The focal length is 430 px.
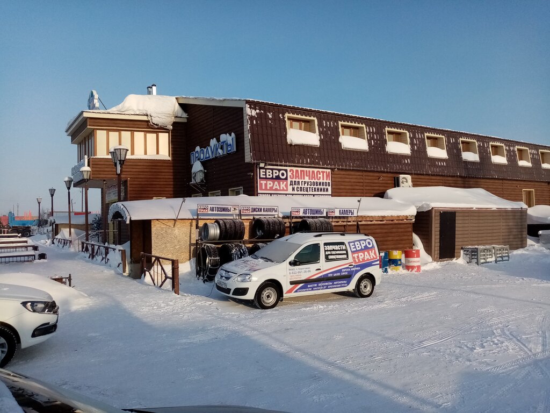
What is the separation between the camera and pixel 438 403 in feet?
16.3

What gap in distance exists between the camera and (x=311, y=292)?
11062 mm

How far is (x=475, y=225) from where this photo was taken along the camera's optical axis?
22.2 m

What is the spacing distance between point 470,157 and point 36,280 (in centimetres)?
2617

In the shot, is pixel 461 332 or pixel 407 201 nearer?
pixel 461 332

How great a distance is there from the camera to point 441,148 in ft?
89.0

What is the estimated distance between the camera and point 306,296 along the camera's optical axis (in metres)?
12.3

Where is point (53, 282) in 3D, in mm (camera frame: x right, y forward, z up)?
(-5442, 10617, -1858)

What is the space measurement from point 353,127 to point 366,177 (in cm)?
285

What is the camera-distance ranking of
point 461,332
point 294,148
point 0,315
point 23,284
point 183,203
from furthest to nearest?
point 294,148 → point 183,203 → point 23,284 → point 461,332 → point 0,315

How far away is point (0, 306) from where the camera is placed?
6109mm

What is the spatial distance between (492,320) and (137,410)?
8281 mm

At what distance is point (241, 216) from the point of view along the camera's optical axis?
16438mm

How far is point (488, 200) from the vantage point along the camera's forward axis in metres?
24.3

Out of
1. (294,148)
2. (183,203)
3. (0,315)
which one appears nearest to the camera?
(0,315)

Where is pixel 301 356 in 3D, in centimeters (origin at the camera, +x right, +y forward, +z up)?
(41, 666, -231)

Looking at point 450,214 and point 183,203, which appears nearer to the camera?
point 183,203

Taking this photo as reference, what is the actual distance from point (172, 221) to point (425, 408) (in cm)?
1174

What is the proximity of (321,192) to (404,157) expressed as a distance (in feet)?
21.0

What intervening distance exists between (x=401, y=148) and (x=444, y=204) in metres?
5.15

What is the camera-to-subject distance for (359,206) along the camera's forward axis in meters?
19.4

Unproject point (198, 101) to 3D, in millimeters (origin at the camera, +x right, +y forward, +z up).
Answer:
(-4219, 23938, 5800)

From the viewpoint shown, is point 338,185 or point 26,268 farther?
point 338,185
